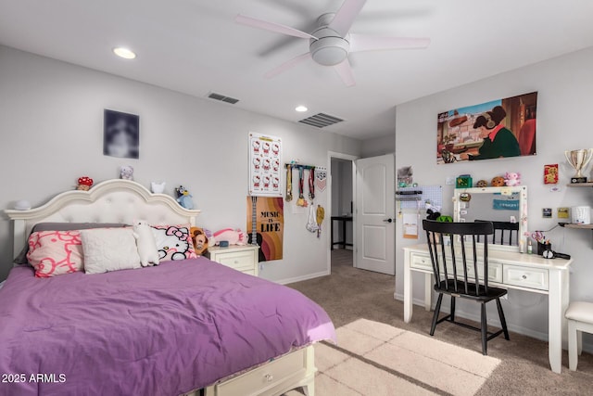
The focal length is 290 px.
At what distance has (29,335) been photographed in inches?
43.0

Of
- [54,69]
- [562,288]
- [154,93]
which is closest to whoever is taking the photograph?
[562,288]

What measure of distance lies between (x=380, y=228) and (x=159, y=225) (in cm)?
350

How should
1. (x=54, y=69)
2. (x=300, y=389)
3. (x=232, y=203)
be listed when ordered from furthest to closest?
(x=232, y=203) > (x=54, y=69) > (x=300, y=389)

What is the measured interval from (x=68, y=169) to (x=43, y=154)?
0.21 m

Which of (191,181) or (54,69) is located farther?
(191,181)

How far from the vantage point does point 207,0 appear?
185 cm

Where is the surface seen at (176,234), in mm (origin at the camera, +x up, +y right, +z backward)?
(-344, -1143, -2768)

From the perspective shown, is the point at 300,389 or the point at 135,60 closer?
the point at 300,389

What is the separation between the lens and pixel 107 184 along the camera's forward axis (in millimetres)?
2770

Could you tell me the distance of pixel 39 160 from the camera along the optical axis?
2.55 metres

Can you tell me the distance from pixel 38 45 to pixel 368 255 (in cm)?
493

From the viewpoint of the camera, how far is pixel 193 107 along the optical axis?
11.4 feet

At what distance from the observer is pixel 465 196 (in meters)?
2.99

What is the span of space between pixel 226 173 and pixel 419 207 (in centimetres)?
240

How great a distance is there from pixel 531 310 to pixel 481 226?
3.67 feet

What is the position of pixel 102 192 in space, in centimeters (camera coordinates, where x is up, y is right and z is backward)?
(5, -184, -276)

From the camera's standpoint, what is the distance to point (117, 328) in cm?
118

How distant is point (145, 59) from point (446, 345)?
3578 millimetres

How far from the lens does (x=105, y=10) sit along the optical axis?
1949 millimetres

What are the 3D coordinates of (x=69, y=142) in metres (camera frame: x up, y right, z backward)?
(0.51, -2.10, -2.68)

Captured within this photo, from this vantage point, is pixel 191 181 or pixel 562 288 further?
pixel 191 181

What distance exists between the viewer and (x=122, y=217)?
2854 mm
